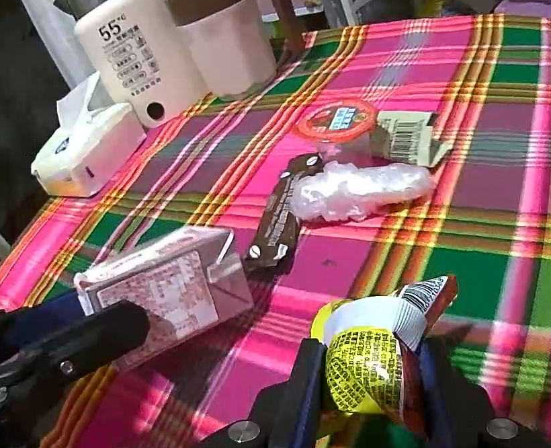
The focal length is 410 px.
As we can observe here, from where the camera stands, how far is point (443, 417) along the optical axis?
0.08 metres

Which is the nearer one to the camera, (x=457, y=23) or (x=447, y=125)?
(x=447, y=125)

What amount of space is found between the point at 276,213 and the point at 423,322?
13.1cm

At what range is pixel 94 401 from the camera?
0.665 feet

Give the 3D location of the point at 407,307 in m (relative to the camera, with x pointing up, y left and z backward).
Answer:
(-0.024, -0.037, -0.111)

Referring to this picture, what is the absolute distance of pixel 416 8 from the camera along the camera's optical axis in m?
1.14

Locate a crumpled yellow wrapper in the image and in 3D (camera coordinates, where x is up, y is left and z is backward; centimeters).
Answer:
(370, 362), at (-3.4, -2.3, -9.6)

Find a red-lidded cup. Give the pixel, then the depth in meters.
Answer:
(337,124), 0.214 meters

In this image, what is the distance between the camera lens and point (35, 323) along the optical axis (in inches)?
6.77

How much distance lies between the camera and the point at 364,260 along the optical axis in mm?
193

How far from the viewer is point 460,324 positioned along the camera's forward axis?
148 millimetres

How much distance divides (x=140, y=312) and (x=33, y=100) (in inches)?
100.11

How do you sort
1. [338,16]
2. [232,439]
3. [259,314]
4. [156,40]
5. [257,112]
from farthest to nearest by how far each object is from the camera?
[338,16]
[156,40]
[257,112]
[259,314]
[232,439]

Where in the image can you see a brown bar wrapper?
(279, 220)

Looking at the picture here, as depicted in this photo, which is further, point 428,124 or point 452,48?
point 452,48

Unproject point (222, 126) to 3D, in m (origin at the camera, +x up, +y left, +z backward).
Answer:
(0.088, 0.050, -0.371)

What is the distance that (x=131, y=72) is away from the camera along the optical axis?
0.41 m

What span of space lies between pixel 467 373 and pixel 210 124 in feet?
1.06

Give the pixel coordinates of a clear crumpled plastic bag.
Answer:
[363,191]

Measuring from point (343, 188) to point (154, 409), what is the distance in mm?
144

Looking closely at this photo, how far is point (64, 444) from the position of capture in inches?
7.44
